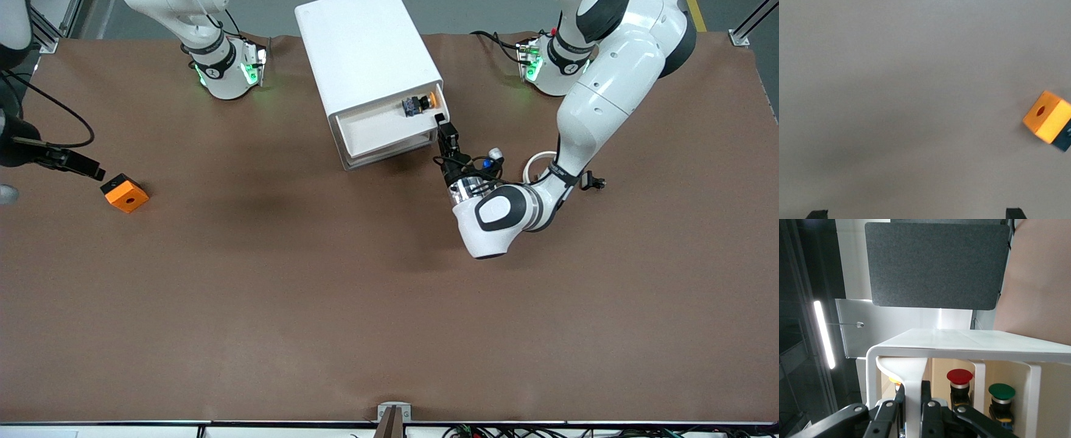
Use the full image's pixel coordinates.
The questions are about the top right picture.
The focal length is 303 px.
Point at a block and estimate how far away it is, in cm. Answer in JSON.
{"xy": [1055, 119], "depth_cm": 50.0}
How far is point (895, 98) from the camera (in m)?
0.559
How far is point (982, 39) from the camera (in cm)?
53.7
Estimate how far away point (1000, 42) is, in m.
0.539
